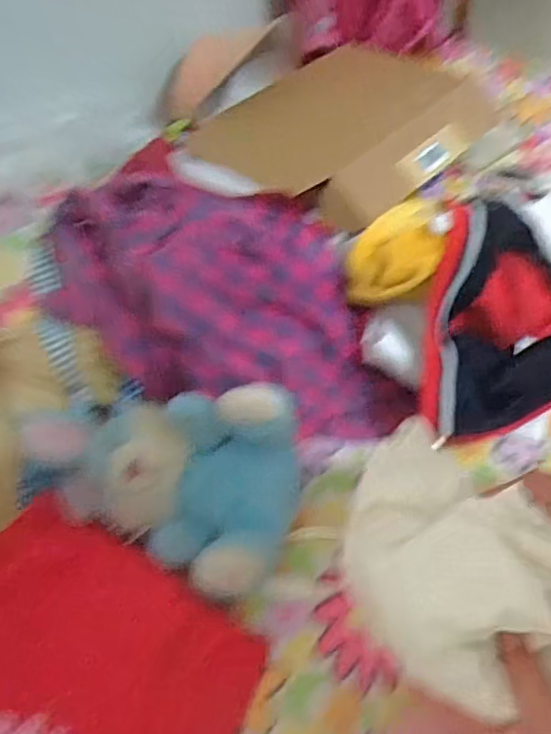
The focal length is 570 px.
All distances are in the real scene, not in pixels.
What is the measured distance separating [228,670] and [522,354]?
462 mm

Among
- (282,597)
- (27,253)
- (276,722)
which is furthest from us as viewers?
(27,253)

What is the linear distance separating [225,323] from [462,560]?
0.343 meters

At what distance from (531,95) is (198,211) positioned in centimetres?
76.7

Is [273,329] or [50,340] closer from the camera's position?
[273,329]

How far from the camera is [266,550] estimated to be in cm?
55.4

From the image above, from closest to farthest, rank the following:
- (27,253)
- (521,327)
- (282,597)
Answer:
(282,597) → (521,327) → (27,253)

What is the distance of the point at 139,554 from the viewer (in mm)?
559

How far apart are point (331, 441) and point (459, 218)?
28.9 centimetres

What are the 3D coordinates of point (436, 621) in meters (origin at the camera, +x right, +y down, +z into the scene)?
(0.092, 0.146, 0.323)

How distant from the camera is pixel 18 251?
73.2 centimetres

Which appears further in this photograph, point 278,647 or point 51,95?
point 51,95

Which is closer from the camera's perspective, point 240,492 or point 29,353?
point 240,492

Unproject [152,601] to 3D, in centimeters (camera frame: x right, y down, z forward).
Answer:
(-12.0, 22.8, 55.0)

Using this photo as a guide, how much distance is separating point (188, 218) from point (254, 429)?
0.768 feet

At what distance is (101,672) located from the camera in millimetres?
523

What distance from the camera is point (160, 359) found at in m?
0.605

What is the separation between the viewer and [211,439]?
568 mm

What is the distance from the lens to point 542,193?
845mm

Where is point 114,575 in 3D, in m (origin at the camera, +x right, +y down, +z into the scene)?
(-0.158, 0.205, 0.554)

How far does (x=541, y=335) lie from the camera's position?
0.651 m

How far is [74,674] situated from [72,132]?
813 mm

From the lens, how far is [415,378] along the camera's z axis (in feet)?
2.068
